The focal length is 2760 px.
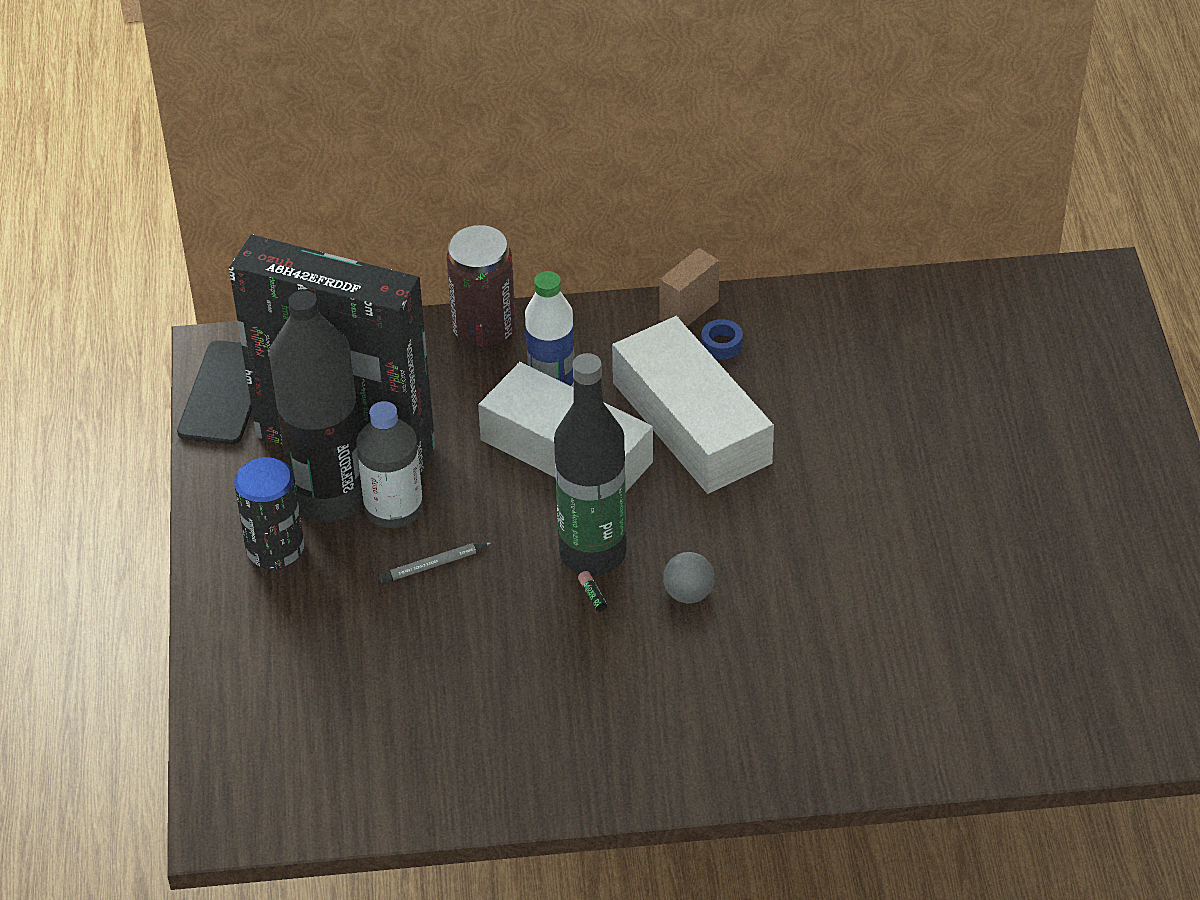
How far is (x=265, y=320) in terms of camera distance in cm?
307.7

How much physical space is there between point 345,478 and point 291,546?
0.323 ft

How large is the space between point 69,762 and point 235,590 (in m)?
0.82

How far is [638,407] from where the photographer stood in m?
3.25

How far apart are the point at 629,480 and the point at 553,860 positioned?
0.72 m

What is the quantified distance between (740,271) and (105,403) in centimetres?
104.7

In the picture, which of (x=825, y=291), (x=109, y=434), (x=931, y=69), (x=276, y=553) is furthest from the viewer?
(x=109, y=434)

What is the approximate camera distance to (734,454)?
10.310ft

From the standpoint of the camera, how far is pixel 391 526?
3.14 meters

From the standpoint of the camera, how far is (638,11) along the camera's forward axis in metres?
3.50

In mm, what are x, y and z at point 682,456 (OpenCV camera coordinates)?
(95, 7, 3186)

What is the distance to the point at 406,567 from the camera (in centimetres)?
308.4

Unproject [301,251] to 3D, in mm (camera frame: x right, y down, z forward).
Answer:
(-329, -219, 3048)

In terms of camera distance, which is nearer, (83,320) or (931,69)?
(931,69)

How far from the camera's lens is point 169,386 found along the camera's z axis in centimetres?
426.7

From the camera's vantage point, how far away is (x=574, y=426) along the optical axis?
2.94m

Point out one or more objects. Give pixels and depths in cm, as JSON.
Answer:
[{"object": "phone", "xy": [218, 397], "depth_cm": 327.2}]

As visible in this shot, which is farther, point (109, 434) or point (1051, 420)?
point (109, 434)
